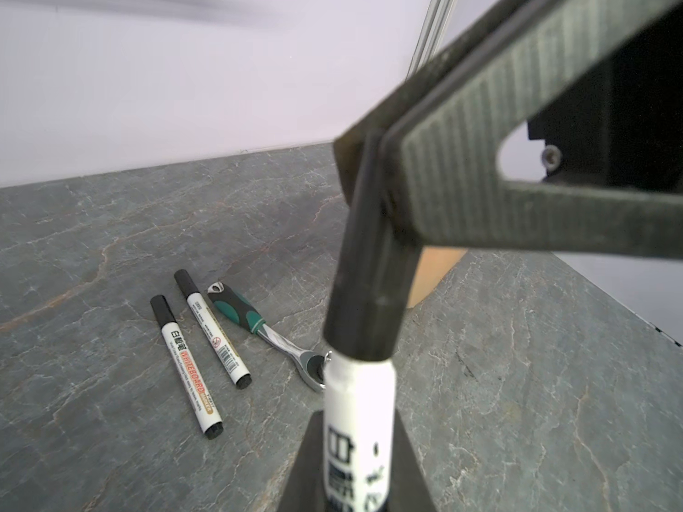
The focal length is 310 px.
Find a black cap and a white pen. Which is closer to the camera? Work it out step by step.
Black cap: pixel (165, 318), depth ≈ 28.6 cm
White pen: pixel (196, 388), depth ≈ 24.8 cm
Comparison: 24.8 < 28.6
Closer to the camera: white pen
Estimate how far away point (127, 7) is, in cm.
35.9
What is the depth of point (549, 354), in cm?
39.2
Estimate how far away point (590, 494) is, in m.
0.284
